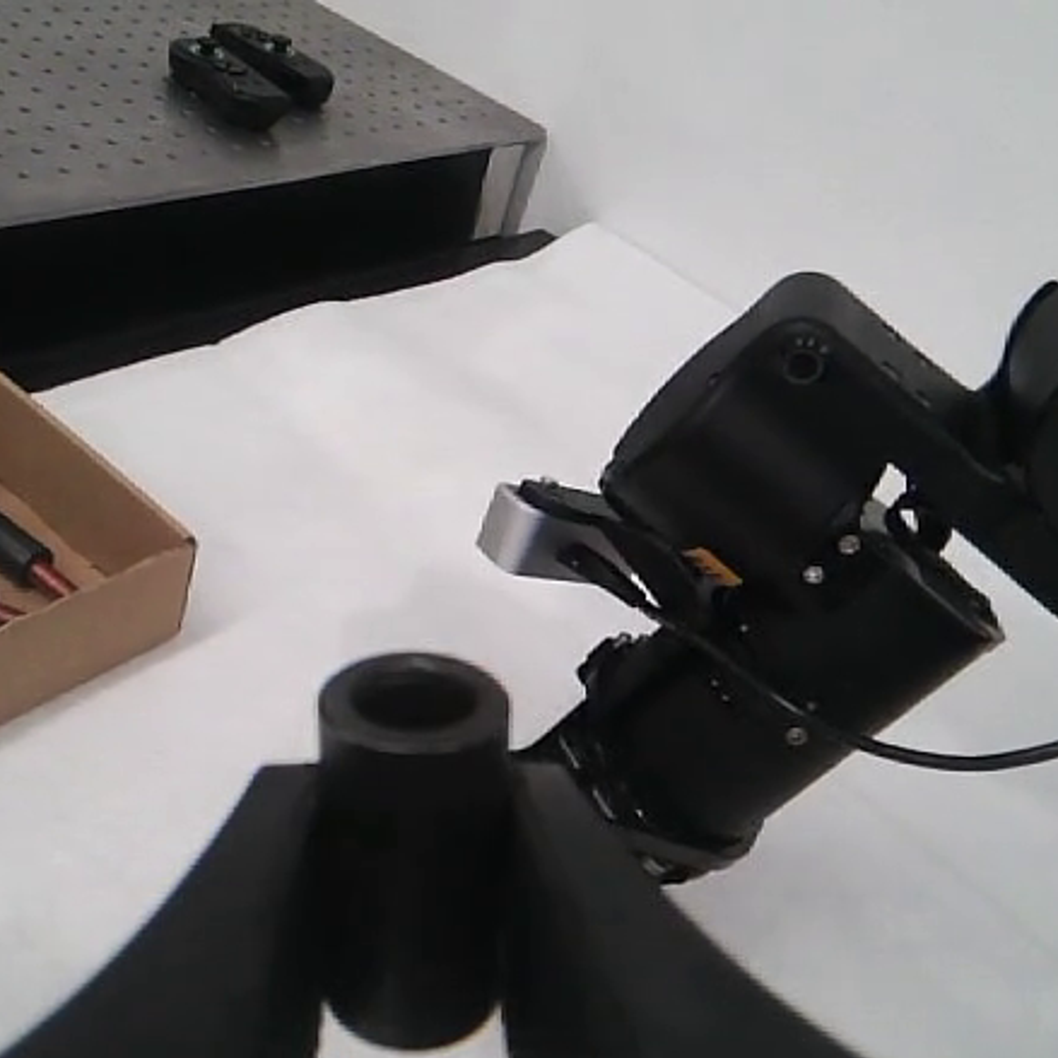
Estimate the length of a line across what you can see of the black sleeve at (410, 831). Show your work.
Actual span ≈ 3.7 cm
Edges: (391, 1049), (427, 653)
Apparent span = sqrt((427 - 391)^2 + (1049 - 653)^2) = 398 px
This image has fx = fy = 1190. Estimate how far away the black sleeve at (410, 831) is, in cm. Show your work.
Distance = focal length * actual span / apparent span = 1190 * 3.7 / 398 = 11.1 cm
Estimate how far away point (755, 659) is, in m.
0.312
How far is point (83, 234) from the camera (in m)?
0.630
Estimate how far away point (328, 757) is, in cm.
10.5
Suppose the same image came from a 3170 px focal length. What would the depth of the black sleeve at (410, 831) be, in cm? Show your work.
Distance = focal length * actual span / apparent span = 3170 * 3.7 / 398 = 29.5 cm
